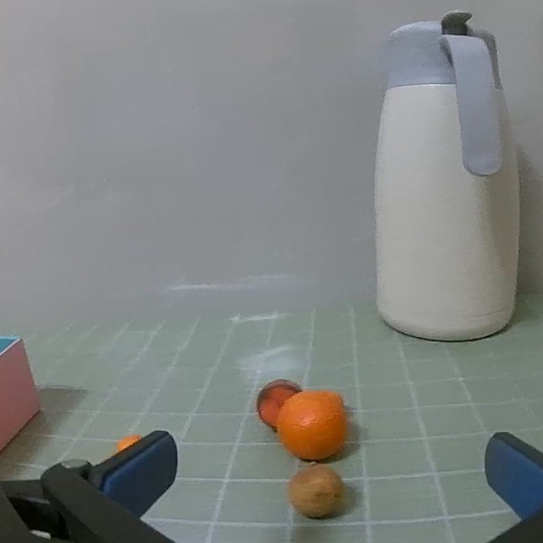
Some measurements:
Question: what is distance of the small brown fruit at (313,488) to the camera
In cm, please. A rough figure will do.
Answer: Its depth is about 20 centimeters.

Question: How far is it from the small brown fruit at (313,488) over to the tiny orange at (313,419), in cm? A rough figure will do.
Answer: Estimated: 5 centimeters.

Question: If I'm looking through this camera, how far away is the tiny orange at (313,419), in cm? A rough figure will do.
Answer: The camera is 25 centimeters from the tiny orange at (313,419).

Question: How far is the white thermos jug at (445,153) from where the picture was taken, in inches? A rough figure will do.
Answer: The white thermos jug at (445,153) sits about 13 inches away.

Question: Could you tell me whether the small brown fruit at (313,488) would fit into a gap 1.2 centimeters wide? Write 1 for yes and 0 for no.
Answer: 0

